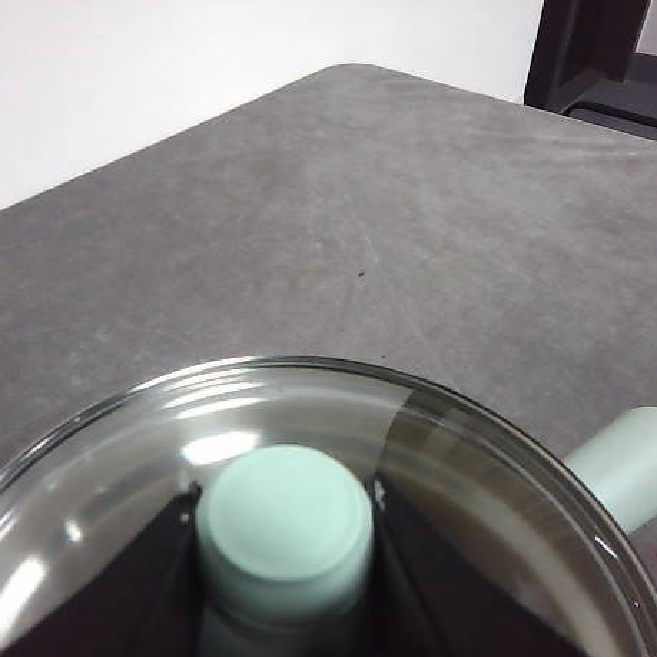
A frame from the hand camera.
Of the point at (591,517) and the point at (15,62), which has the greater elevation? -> the point at (591,517)
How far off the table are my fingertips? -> ~18.3 centimeters
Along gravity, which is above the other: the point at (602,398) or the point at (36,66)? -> the point at (36,66)
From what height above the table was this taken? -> ~28.7 centimeters
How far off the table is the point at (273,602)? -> ~19.7 centimeters
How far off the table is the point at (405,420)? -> ~15.7 centimeters
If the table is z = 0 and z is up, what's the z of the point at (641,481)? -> ~11.6 centimeters
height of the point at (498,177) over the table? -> ~0.0 centimeters
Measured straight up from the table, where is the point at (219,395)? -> ~15.9 centimeters
